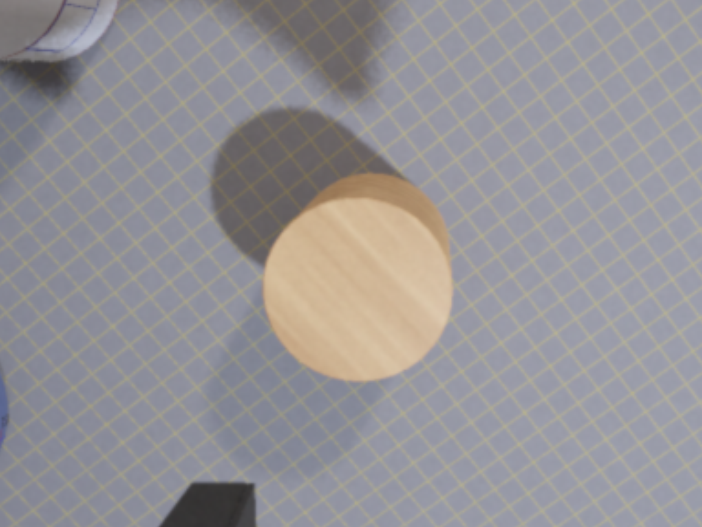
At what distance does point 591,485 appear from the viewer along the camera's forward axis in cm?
30.2

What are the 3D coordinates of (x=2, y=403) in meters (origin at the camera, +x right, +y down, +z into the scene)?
(-0.117, 0.047, 0.307)

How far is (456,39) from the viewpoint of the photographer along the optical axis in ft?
0.899

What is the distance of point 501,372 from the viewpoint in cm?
29.7

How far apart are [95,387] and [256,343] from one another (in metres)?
0.059

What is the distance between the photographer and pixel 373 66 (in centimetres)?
27.9

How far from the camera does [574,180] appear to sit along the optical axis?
0.918 ft

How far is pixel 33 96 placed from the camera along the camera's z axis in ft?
0.957

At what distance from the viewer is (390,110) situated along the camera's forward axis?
11.06 inches

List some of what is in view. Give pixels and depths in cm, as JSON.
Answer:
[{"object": "cylinder", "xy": [361, 279], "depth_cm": 23.5}]

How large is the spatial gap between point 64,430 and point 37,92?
11.7cm

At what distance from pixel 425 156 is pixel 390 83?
26 mm

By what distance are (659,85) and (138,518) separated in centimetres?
23.7

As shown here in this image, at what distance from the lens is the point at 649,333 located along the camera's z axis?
288mm

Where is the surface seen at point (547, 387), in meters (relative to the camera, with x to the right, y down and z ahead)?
(0.069, 0.043, 0.296)
